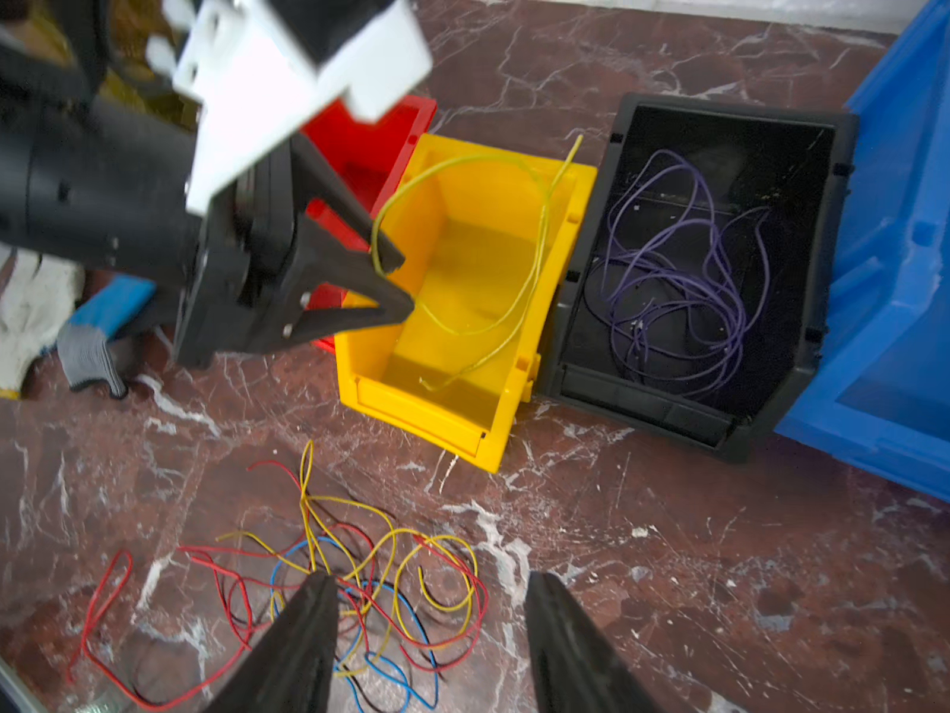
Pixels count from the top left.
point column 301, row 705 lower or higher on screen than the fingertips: lower
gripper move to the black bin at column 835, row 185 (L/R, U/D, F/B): 8.3 in to the right, then 2.8 in up, then 6.5 in forward
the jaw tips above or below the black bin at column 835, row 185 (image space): below
